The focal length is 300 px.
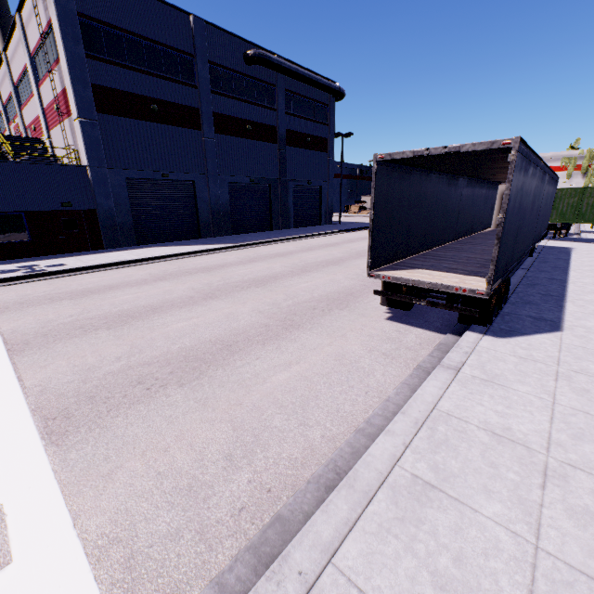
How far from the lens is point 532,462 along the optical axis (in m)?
3.31

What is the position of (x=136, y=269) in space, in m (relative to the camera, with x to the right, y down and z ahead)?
(-7.77, -1.33, 14.41)

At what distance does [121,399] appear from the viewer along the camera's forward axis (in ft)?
16.1

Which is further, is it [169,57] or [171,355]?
[169,57]

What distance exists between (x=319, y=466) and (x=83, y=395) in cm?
414

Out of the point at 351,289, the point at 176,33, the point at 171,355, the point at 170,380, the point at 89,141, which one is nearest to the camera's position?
the point at 170,380

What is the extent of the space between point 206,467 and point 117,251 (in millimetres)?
18436

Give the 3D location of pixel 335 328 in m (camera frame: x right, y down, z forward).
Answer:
(0.98, 0.79, 7.52)

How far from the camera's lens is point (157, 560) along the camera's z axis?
8.83 ft

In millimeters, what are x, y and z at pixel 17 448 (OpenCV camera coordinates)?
(-3712, 2013, 3939)

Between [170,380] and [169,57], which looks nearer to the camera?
[170,380]

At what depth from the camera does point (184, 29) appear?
20.1m

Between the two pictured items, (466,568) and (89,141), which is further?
(89,141)

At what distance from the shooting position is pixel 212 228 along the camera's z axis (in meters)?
24.6

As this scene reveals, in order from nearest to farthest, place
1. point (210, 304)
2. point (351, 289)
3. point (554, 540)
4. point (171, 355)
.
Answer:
point (554, 540) < point (171, 355) < point (210, 304) < point (351, 289)

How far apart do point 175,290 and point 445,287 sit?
882 cm

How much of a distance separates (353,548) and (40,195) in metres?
21.6

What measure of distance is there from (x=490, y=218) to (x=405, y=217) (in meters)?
12.5

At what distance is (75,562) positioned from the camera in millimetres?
2678

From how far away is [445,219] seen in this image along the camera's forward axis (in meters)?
11.3

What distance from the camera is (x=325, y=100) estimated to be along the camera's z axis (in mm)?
31719

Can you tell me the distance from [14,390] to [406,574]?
648 centimetres

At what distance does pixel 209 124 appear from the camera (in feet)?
73.9
